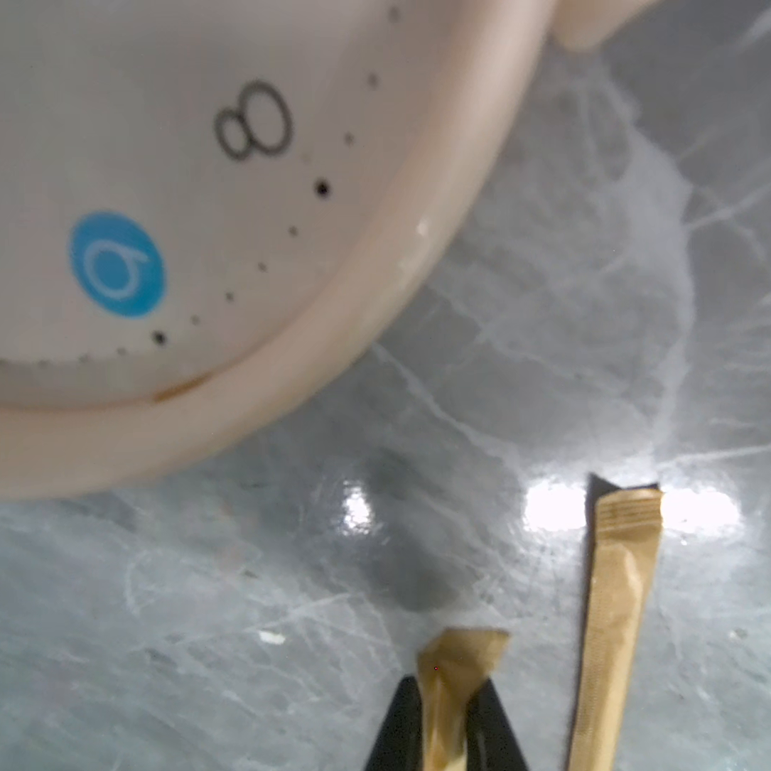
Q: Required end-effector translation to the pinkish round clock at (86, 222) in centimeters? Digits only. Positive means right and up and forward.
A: (-4.0, 8.3, -0.7)
